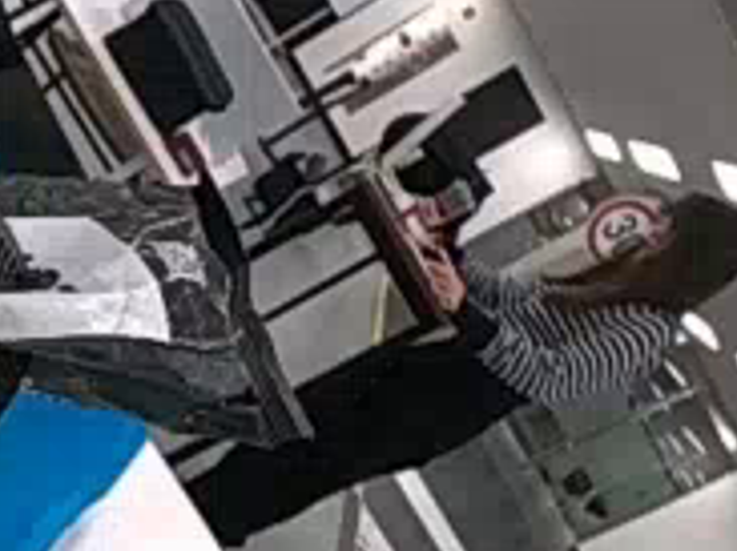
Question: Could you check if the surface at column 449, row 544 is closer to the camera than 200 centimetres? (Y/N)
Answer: N

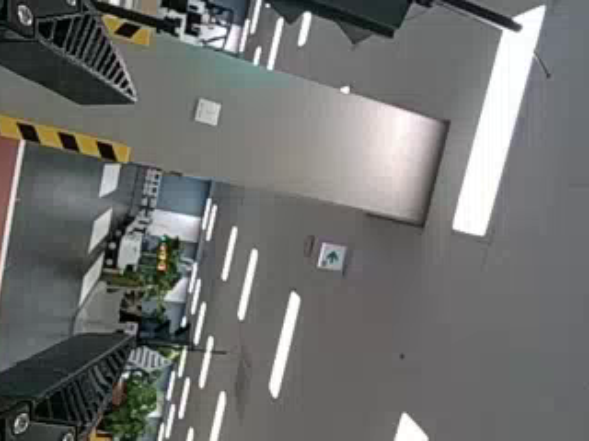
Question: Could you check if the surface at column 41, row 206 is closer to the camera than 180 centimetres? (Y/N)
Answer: N

